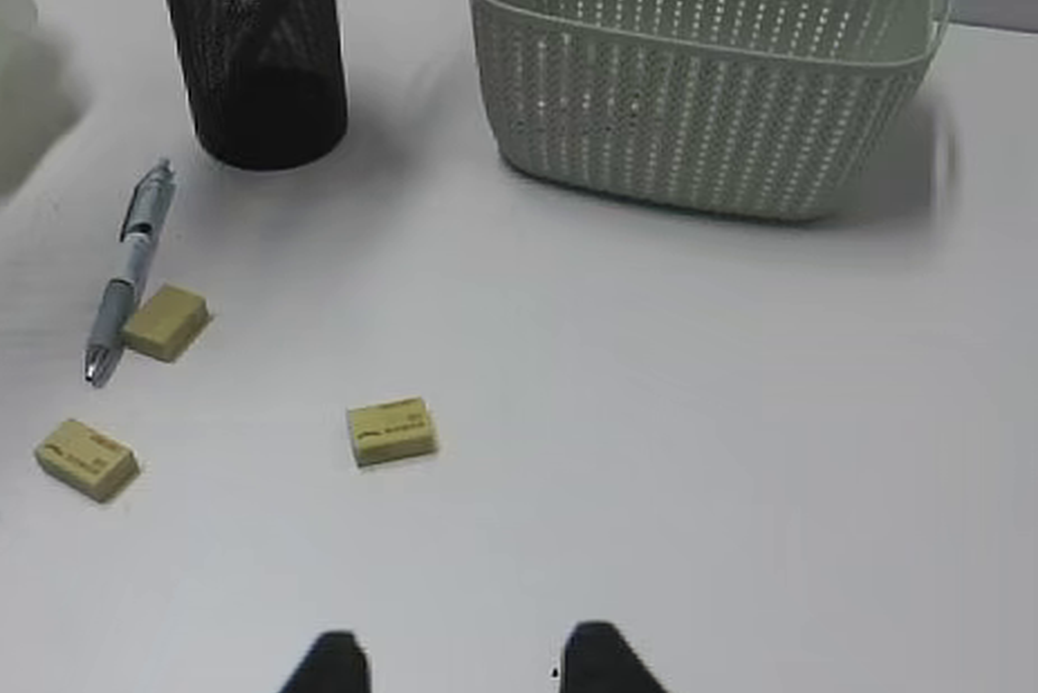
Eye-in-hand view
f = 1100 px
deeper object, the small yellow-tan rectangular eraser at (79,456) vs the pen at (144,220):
pen
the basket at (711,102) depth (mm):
463
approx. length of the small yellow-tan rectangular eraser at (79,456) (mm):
34
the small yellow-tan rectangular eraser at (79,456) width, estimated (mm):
22
